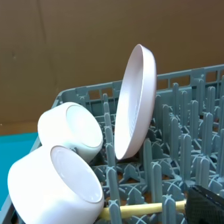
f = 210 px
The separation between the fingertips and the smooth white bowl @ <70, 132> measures 23 cm.
